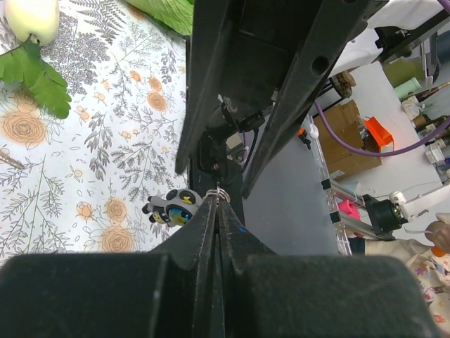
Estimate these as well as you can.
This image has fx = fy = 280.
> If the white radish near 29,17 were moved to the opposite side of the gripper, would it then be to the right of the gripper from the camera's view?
Yes.
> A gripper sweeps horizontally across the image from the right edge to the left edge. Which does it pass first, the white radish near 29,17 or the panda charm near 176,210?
The panda charm.
